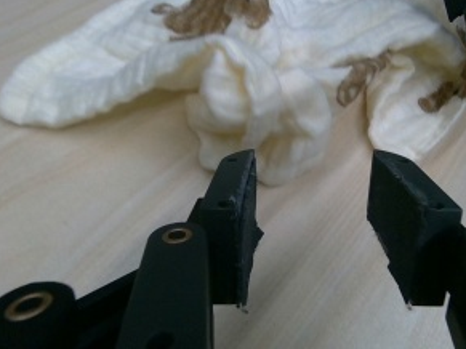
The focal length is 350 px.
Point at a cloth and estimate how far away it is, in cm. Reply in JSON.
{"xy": [268, 72], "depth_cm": 13.6}
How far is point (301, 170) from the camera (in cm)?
16.7
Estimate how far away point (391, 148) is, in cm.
18.5
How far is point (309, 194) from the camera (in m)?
0.164
